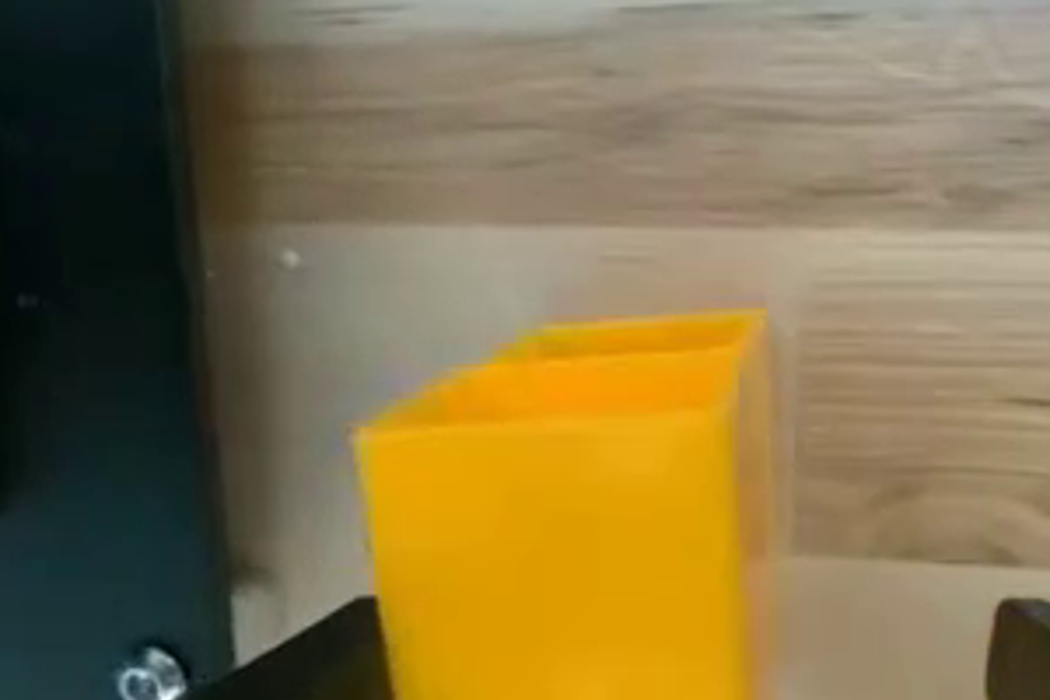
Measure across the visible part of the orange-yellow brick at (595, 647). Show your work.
Physical size ≈ 3.1 cm
Opposite edges: (386, 647), (757, 647)
Apparent size = 757 − 386 = 371 px
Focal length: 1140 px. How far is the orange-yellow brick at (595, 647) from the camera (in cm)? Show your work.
Depth = focal length × physical size ÷ apparent size = 1140 × 3.1 ÷ 371 = 9.5 cm
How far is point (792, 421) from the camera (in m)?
0.149
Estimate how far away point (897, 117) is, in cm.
13.8
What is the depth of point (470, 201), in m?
0.151
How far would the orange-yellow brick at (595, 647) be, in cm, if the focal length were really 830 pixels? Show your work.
Depth = focal length × physical size ÷ apparent size = 830 × 3.1 ÷ 371 = 6.9 cm
